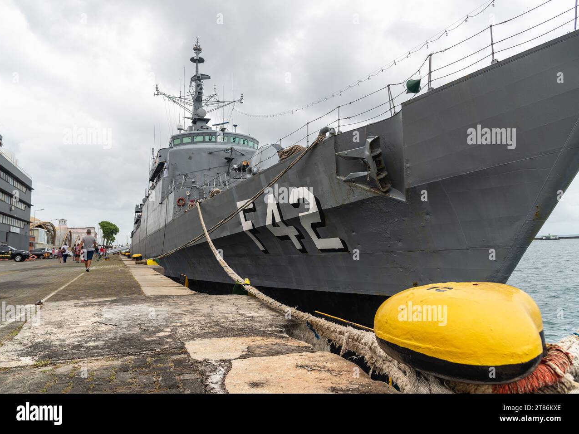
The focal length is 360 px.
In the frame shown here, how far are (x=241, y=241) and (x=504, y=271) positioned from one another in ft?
17.4

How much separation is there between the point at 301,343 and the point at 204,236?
7190 mm

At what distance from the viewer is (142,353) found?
8.15 feet

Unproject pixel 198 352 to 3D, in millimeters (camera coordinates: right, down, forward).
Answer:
(-630, 939, 2498)

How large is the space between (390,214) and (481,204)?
1127 millimetres

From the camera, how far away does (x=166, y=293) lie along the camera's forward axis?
5823mm

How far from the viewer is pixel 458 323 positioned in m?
1.67

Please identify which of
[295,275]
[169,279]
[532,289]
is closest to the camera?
[295,275]

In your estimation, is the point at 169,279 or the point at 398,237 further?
the point at 169,279

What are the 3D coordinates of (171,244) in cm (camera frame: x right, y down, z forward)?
(-434, 100, 1328)

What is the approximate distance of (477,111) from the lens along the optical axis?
171 inches

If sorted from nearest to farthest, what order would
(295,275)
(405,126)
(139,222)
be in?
(405,126), (295,275), (139,222)

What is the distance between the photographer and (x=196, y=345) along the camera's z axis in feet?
8.87

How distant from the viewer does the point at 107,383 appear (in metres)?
1.93

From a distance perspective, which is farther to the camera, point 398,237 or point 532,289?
point 532,289

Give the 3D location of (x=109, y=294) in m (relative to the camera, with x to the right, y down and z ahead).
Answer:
(-2.93, 1.26, 5.88)

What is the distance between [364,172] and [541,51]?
7.68ft

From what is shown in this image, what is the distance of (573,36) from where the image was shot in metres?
3.67

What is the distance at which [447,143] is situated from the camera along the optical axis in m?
4.55

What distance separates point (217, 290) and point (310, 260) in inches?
202

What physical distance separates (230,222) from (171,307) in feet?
13.0

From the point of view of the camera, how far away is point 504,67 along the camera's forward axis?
4112mm
